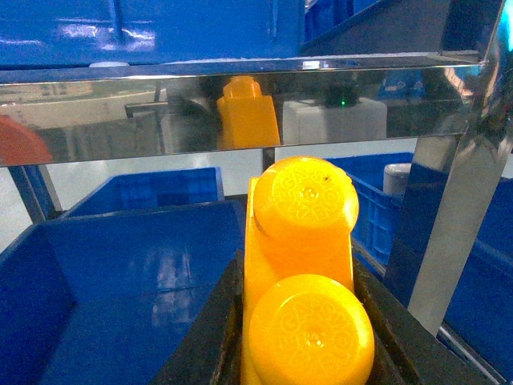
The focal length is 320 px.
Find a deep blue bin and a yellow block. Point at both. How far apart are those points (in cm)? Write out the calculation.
Deep blue bin: at (65, 302), depth ≈ 56.1 cm
Yellow block: at (307, 330), depth ≈ 6.4 cm
Offset in the image plane ≈ 39.0 cm
Depth offset = 56.1 - 6.4 = 49.7 cm
Total distance = √(offset in the image plane² + depth offset²) = √(39.0² + 49.7²) = 63.2 cm
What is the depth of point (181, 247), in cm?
59.4
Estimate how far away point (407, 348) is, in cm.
6.5
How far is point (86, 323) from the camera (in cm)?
54.7
